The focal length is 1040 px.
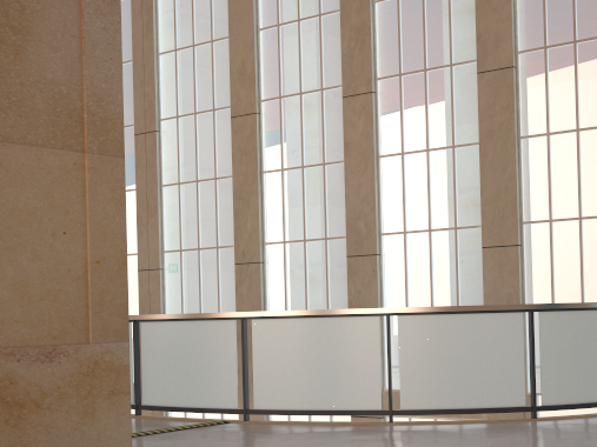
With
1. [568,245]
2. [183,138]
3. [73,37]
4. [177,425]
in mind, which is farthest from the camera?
[183,138]

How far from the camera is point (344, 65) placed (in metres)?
23.2

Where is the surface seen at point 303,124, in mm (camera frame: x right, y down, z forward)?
(109, -2247, 23957)

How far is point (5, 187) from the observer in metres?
10.6

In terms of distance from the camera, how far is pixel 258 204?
80.3 feet

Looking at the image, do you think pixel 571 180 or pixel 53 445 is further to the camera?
pixel 571 180

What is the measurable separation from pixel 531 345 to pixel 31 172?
8.30m

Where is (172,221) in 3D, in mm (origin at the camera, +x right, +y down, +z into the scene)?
(-3172, -32, 26372)

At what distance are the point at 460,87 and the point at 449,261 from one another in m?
3.56

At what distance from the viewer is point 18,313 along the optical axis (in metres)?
10.5

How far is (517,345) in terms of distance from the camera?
15.7 meters

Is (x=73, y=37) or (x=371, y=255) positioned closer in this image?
(x=73, y=37)

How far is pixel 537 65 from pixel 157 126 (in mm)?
10337

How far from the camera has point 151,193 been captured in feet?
87.5

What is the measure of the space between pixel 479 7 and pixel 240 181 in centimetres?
703

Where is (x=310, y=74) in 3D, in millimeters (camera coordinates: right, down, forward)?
(269, -3350, 23906)

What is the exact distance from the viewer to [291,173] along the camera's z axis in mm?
24098

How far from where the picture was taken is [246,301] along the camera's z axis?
24541mm

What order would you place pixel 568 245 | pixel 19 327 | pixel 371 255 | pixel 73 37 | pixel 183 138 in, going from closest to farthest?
pixel 19 327 → pixel 73 37 → pixel 568 245 → pixel 371 255 → pixel 183 138

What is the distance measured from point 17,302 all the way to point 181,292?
50.8 feet

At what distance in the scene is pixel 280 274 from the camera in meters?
24.1

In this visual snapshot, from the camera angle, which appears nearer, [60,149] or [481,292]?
[60,149]

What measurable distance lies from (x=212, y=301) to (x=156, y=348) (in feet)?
25.4
